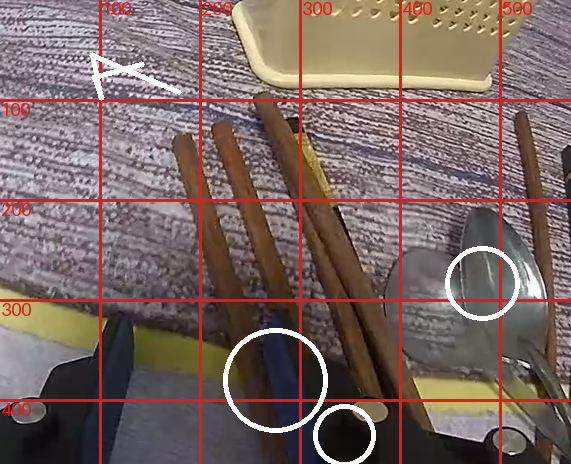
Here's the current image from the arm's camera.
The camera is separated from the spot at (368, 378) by 13.1 cm.
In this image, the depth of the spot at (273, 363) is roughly 10.9 cm.
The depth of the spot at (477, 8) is 17.8 cm.
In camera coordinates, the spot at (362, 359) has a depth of 13.3 cm.
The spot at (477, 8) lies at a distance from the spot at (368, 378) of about 15.6 cm.
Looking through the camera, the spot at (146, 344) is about 12.4 cm away.
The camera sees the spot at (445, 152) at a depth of 19.4 cm.
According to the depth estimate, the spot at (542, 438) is 13.8 cm from the camera.
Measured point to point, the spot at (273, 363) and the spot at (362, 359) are 3.6 cm apart.
